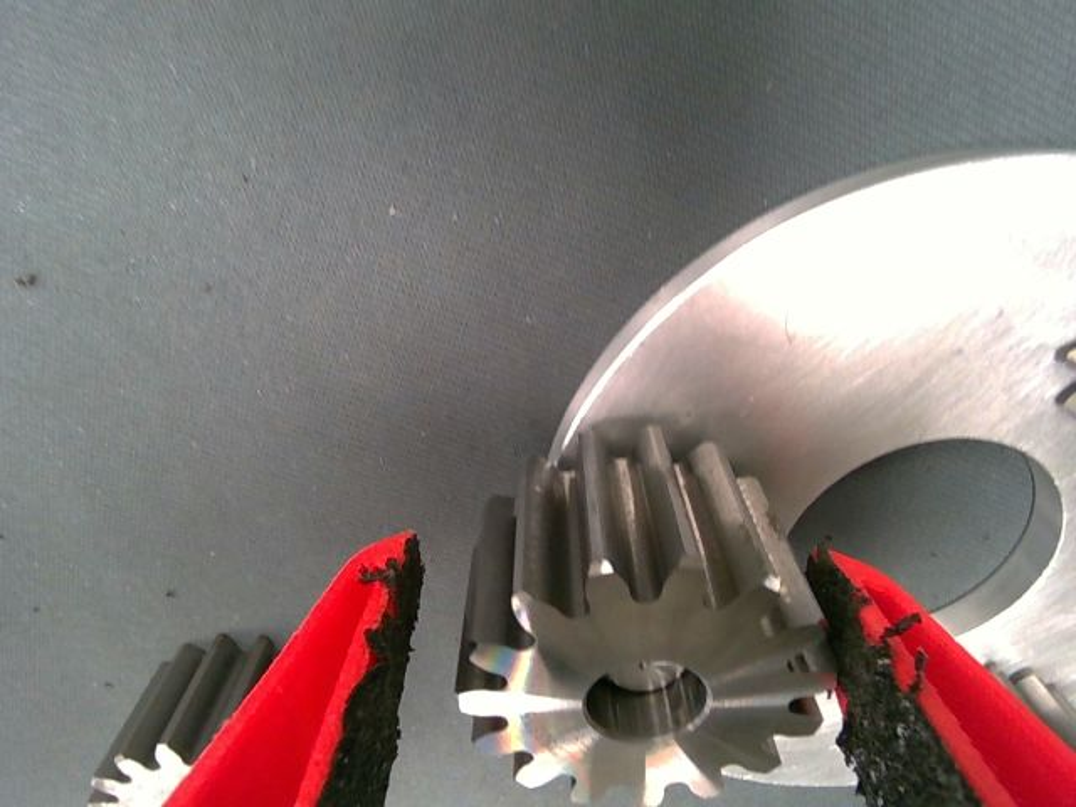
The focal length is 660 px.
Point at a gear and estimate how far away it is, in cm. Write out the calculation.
Pixel: (644, 643)
Endpoints: (459, 701), (787, 551)
Apparent size = √((787 - 459)² + (701 - 551)²) = 361 px
Real size ≈ 4.6 cm
Depth = focal length × real size / apparent size = 660 × 4.6 / 361 = 8.4 cm
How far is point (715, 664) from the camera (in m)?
0.080
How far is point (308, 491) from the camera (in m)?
0.120
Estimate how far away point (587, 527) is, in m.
0.081
